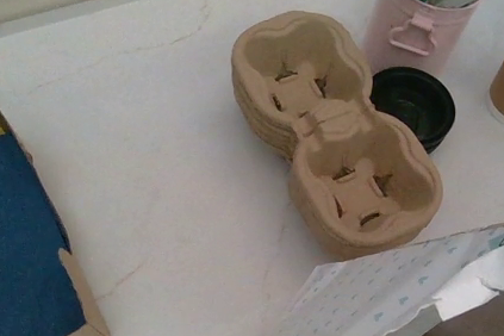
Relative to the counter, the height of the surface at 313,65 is 56 mm.
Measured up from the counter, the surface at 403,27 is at 87 mm.
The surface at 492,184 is 0 mm above the counter.
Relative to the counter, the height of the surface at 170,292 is 0 mm.
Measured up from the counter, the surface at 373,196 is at 39 mm.
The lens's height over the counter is 380 mm.
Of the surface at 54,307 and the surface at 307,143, the surface at 54,307 is lower.
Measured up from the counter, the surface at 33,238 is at 17 mm.
